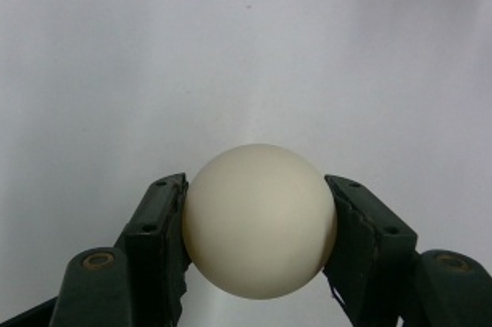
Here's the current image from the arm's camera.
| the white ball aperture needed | 3.3 cm |
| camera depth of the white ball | 6.9 cm |
